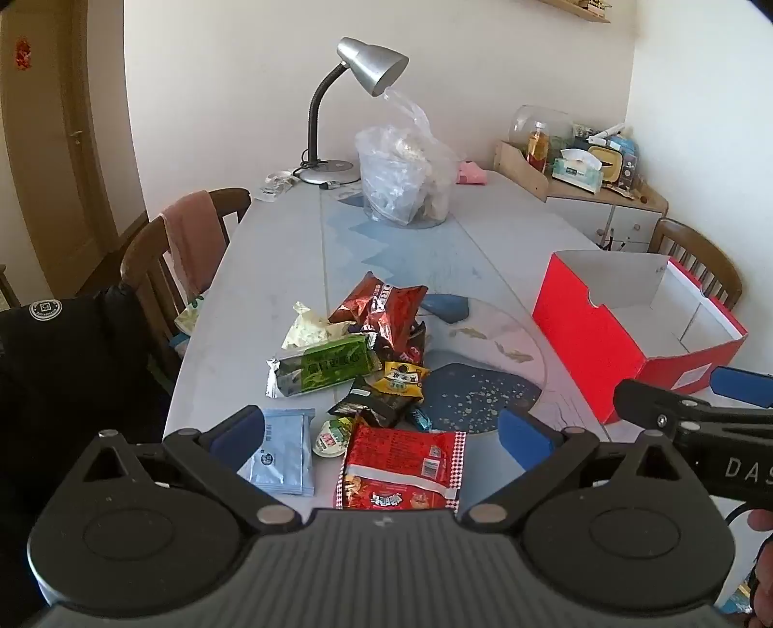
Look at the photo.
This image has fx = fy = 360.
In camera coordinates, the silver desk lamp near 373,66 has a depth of 69.0 cm.
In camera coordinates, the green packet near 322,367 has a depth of 37.5 cm.
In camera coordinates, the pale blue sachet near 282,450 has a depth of 30.8 cm.
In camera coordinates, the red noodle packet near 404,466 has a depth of 29.0 cm.
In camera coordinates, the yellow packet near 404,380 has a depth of 37.2 cm.
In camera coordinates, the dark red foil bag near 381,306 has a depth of 39.1 cm.
